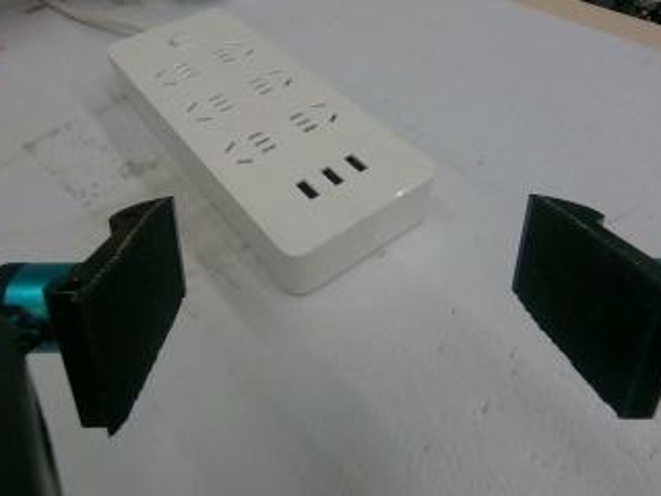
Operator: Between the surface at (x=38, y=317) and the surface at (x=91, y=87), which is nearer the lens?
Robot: The surface at (x=38, y=317)
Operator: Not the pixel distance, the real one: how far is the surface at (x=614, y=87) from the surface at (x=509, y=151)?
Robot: 4.1 inches
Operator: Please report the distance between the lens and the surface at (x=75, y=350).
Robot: 2.8 inches
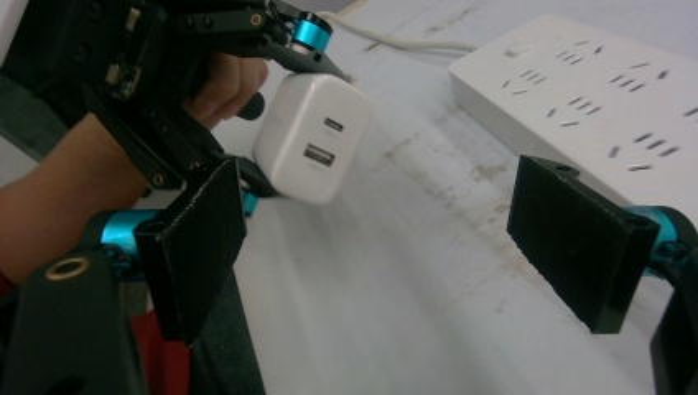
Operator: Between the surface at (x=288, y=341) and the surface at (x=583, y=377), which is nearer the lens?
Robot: The surface at (x=583, y=377)
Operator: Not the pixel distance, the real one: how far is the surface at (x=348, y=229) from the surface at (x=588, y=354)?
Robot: 5.6 inches
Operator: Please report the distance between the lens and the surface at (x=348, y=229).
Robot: 9.4 inches
